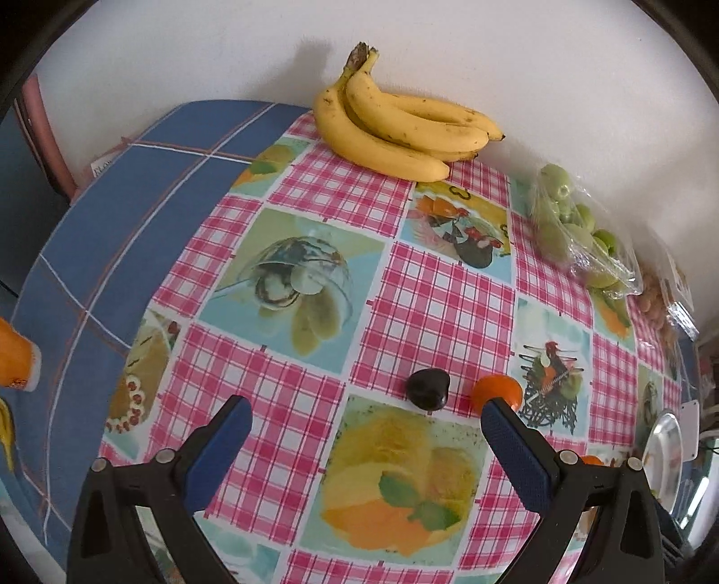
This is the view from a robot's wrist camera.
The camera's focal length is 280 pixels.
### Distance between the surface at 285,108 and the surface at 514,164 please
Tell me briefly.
Straight line: 34 cm.

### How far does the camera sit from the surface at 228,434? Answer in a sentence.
The camera is 8 cm from the surface at 228,434.

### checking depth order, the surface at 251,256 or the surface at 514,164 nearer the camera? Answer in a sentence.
That's the surface at 251,256.

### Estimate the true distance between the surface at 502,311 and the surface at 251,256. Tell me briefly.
Looks like 22 cm.

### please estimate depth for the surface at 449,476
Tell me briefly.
Roughly 17 cm.

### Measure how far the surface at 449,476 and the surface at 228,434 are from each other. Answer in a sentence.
The distance is about 15 cm.

